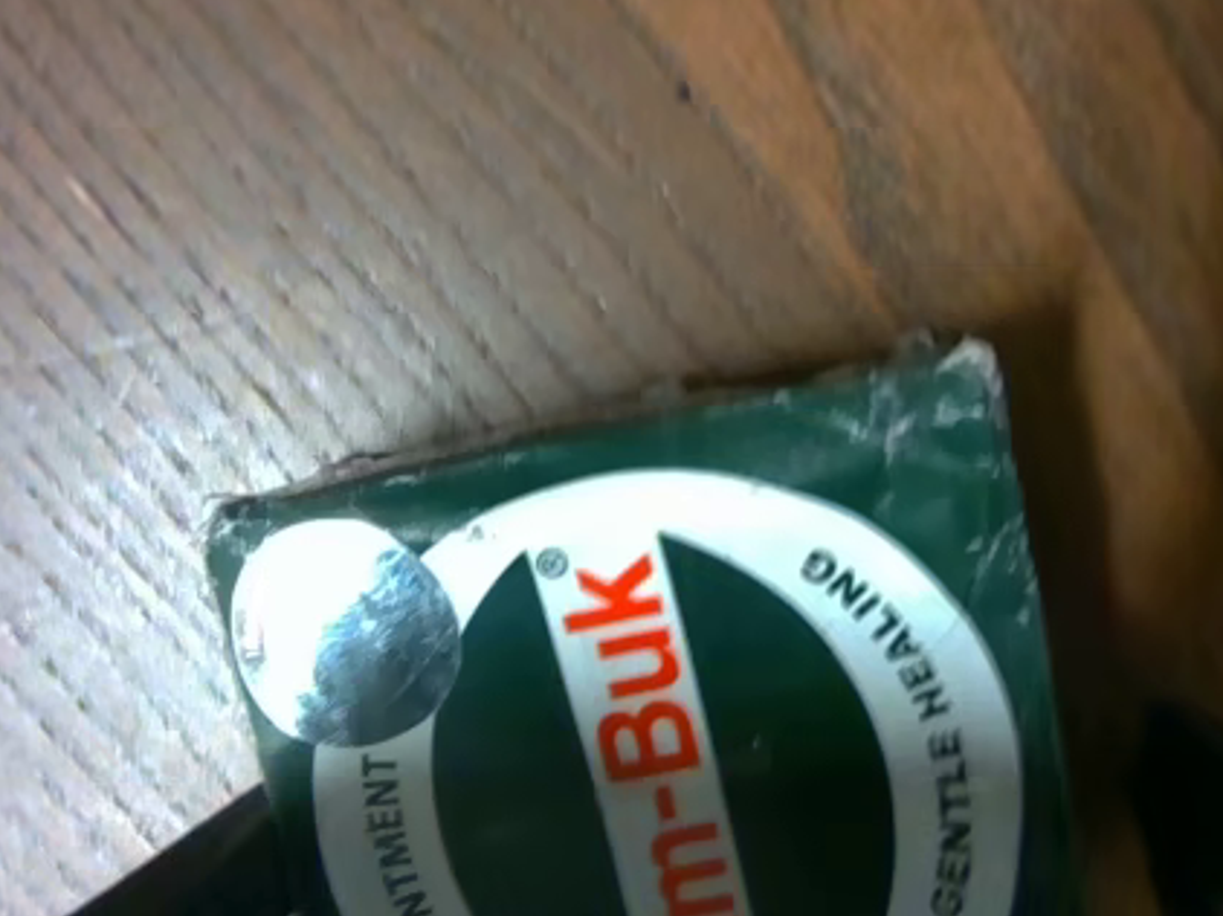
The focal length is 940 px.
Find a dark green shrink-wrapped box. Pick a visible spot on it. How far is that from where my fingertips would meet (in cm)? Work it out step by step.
Where the fingertips would meet: pixel (722, 805), depth: about 9.5 cm
Dark green shrink-wrapped box: pixel (639, 653), depth: about 7.0 cm
Ahead = object depth - fingertip depth = 7.0 - 9.5 = -2.5 cm
Right of the fingertips: about -0.6 cm
Down from the fingertips: about -2.0 cm
Distance = sqrt(ahead^2 + right^2 + down^2) = sqrt((-2.5)^2 + (-0.6)^2 + (-2.0)^2) = 3.3 cm
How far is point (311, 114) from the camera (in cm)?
8.9
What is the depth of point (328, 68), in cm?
8.9
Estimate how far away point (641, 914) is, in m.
0.072
